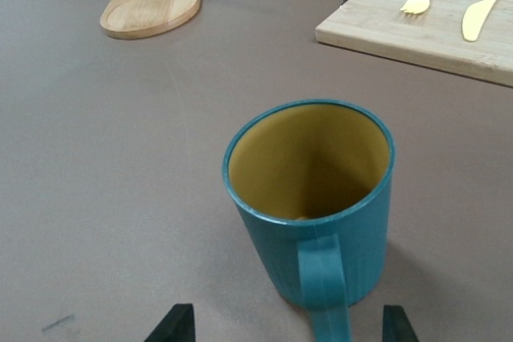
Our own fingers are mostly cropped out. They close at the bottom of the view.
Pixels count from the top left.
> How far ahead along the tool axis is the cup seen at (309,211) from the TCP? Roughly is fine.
about 0.11 meters
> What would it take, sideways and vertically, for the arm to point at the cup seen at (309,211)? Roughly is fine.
right 0.01 meters / up 0.03 meters
